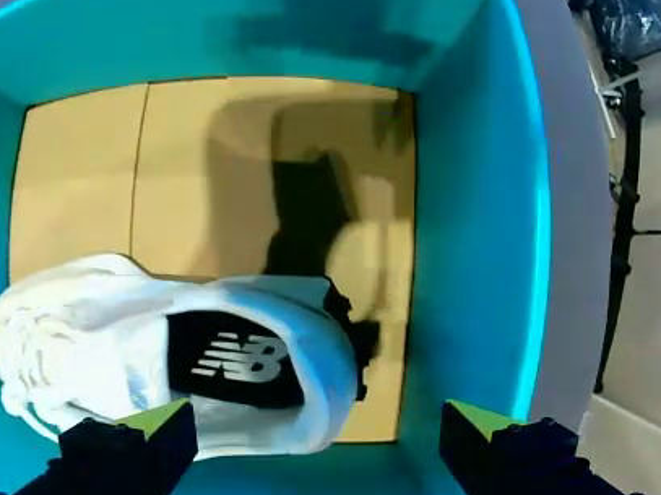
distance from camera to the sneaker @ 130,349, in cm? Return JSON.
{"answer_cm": 13.2}

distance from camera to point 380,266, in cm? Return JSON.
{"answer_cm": 24.6}

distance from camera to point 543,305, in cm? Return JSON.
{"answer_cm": 11.3}

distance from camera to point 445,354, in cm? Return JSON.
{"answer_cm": 18.5}

